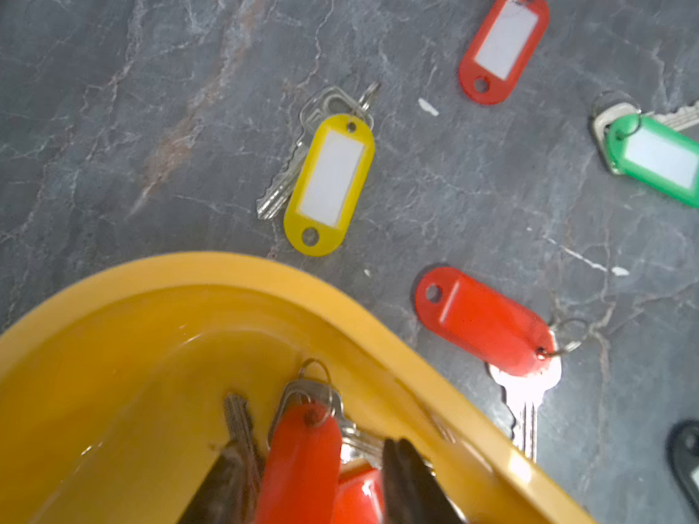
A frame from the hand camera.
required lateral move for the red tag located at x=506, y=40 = Right
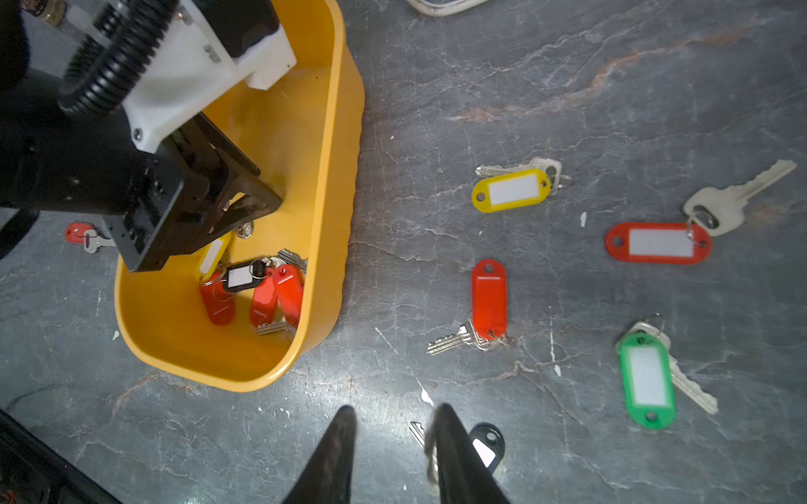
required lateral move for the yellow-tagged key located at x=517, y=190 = Right
